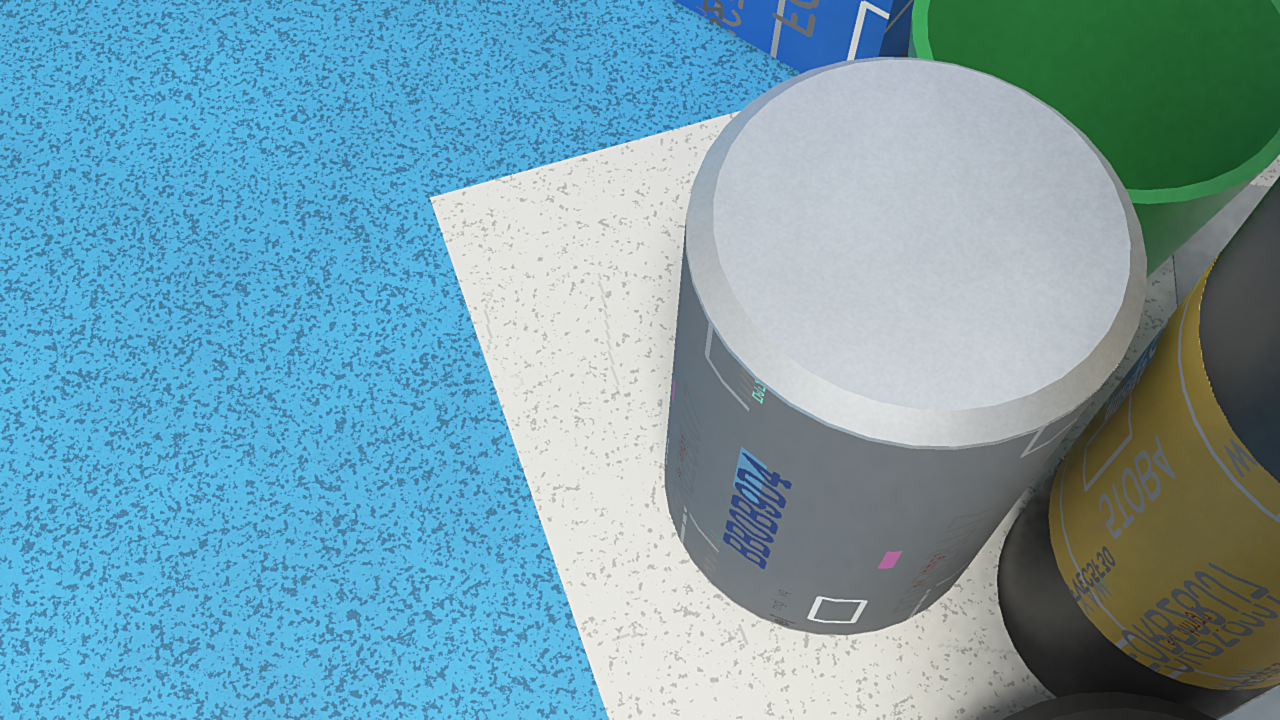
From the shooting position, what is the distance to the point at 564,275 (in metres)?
0.330

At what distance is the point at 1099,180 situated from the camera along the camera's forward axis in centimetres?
21.2

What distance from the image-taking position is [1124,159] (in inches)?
12.31

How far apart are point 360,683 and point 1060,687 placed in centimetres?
15.0

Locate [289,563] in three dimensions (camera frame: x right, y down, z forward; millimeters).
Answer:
(-79, 46, 295)

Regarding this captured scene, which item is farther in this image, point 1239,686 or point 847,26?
point 847,26

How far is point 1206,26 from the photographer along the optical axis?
27.8 centimetres

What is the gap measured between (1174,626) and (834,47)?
0.584ft

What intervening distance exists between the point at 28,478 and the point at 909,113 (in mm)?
216

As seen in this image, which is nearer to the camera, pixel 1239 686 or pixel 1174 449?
pixel 1174 449

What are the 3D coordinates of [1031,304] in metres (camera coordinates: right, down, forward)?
(0.060, -0.009, 0.201)

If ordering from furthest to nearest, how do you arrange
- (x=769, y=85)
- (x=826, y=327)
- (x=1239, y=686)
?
(x=769, y=85) > (x=1239, y=686) > (x=826, y=327)

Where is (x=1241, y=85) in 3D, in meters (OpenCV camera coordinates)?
(0.125, -0.057, 0.272)

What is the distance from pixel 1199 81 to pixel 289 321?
0.218m

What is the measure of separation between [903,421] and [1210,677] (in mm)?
94

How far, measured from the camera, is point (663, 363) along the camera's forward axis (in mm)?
319

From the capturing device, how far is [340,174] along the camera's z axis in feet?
1.129

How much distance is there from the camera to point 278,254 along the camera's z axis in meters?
0.332

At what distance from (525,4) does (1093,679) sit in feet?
0.764

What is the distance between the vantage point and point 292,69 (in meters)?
0.360

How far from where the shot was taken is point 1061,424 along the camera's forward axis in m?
0.202

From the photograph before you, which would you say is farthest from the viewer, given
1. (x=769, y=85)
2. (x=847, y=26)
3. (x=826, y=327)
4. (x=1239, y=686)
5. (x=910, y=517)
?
(x=769, y=85)
